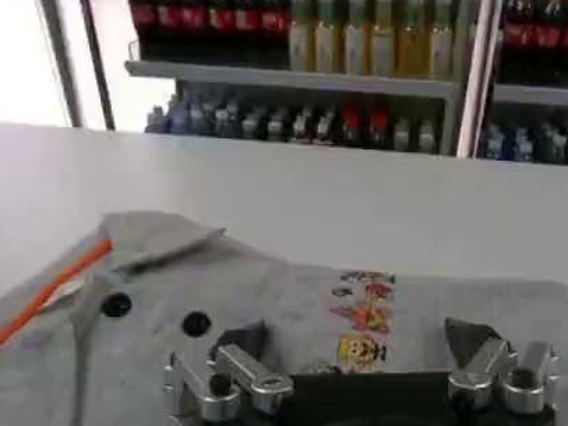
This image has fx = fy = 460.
distance camera the spot at pixel <452, 172>
(in cm) Just the number.
=> 45.8
distance camera the spot at pixel <27, 87>
(in cm) Just the number.
=> 226.3
distance camera the spot at pixel <412, 278>
(in cm) Just the number.
=> 29.9
